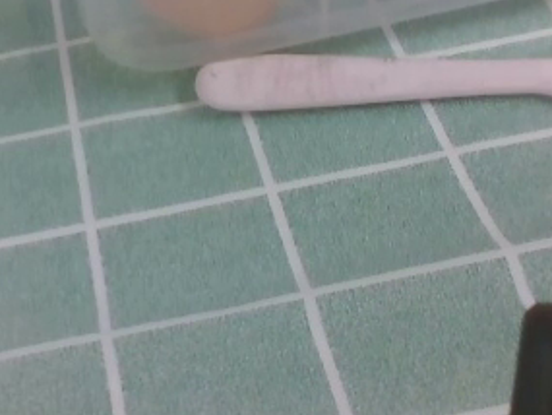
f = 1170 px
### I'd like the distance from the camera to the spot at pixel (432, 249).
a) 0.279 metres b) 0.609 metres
a

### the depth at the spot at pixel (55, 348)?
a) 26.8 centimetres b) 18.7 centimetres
a

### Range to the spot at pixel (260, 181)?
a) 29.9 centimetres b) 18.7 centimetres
a

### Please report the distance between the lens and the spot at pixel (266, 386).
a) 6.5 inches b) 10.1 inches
b

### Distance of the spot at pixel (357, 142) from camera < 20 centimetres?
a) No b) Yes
a

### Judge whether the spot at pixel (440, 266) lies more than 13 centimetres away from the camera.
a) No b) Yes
b

